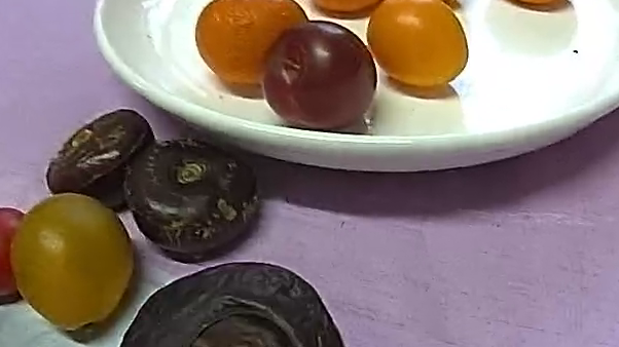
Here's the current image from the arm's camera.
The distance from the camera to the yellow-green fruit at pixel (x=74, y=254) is 7 in.
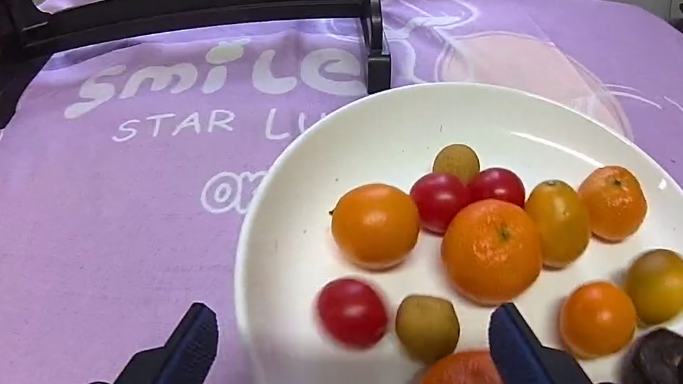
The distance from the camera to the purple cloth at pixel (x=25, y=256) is 7 in.
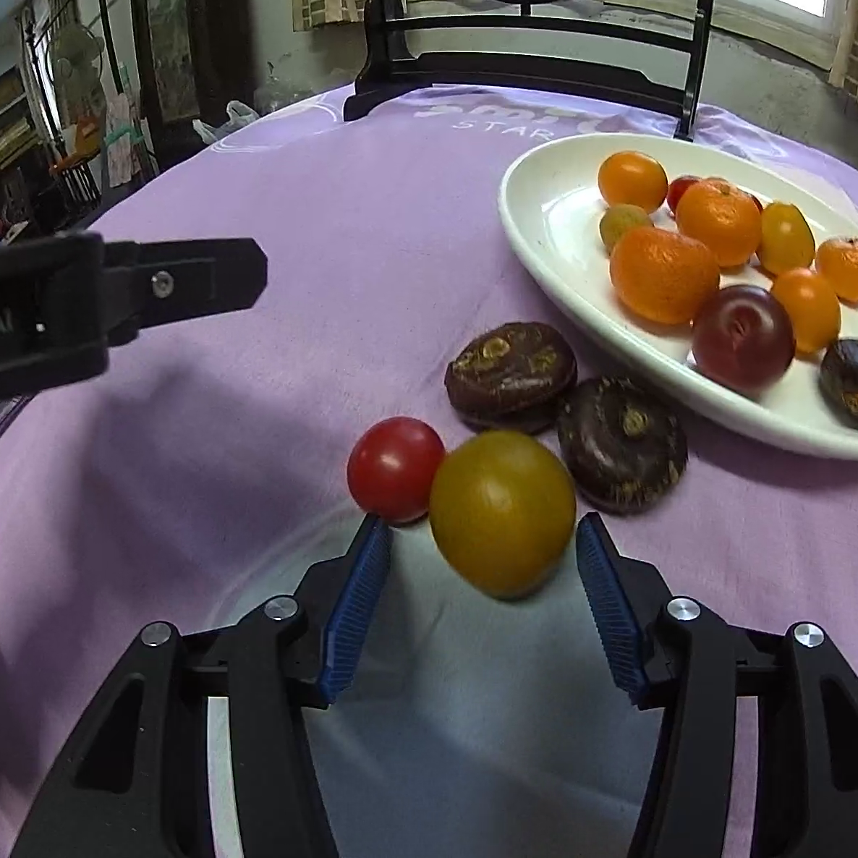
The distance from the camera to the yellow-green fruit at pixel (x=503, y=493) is 4 in.
